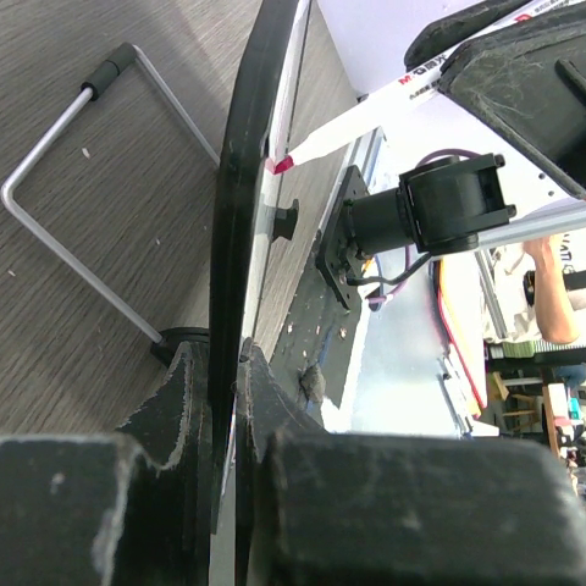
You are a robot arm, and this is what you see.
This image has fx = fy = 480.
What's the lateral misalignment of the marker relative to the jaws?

Just about 5.5 centimetres to the right.

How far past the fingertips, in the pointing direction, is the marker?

5.4 centimetres forward.

